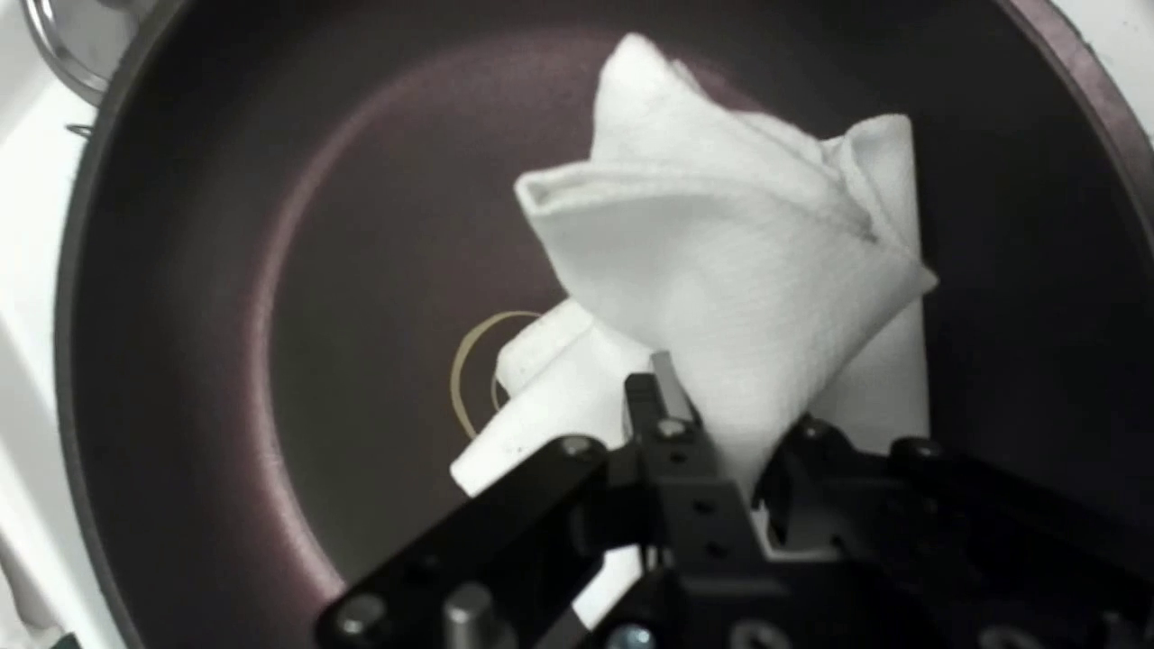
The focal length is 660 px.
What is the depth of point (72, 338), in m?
0.229
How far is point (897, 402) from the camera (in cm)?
16.1
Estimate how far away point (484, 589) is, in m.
0.087
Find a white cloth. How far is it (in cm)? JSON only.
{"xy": [758, 270], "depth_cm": 13.3}
